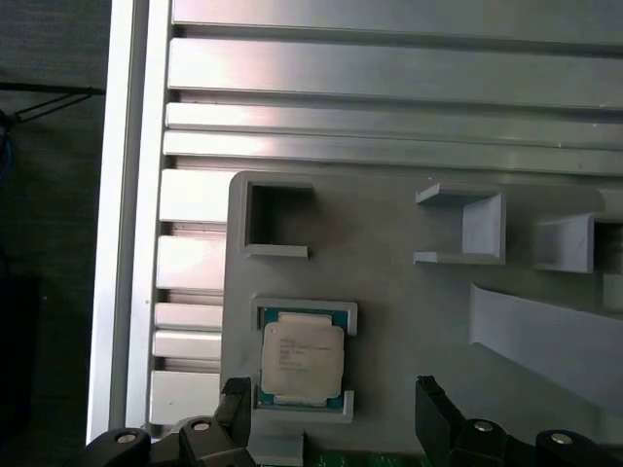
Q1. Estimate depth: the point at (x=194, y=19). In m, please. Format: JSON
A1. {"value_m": 0.232}

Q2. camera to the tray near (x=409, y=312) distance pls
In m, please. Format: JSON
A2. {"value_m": 0.220}

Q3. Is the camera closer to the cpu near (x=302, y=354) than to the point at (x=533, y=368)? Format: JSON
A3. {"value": false}

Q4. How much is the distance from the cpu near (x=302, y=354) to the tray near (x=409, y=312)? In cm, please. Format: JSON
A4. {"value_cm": 6.6}

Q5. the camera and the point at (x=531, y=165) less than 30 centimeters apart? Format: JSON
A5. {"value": true}

